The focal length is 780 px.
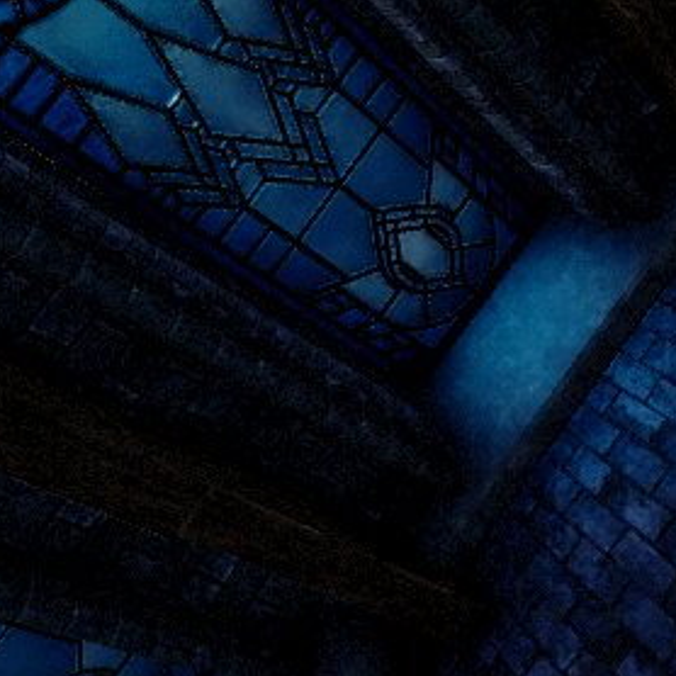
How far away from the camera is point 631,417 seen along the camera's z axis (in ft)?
13.4

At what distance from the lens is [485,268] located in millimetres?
4325

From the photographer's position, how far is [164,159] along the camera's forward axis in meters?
3.54

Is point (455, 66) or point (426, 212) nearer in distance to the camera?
point (455, 66)

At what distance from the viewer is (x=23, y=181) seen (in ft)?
9.74

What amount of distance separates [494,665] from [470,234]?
2.26 meters

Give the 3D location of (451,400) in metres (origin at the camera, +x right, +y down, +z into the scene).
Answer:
(0.65, 0.33, 4.27)

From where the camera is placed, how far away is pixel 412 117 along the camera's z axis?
12.6ft

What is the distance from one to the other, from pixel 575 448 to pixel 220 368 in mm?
2134

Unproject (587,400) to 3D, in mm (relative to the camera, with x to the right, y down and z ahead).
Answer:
(1468, 350, 4394)

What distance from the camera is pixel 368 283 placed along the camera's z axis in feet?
13.5

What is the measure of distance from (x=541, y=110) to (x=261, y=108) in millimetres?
1281

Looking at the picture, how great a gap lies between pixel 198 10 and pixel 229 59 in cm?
23

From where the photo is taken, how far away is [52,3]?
3190 millimetres

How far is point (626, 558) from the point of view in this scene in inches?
147

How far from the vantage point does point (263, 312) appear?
12.6 feet

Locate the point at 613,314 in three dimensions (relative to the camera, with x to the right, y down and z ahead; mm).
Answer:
(1404, -125, 3760)

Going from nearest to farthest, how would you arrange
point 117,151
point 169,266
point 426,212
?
point 169,266 → point 117,151 → point 426,212

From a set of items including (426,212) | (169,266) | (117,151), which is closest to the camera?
(169,266)

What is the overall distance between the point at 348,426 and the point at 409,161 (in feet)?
4.56

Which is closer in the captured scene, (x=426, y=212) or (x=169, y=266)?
(x=169, y=266)

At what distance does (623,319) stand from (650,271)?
11.1 inches
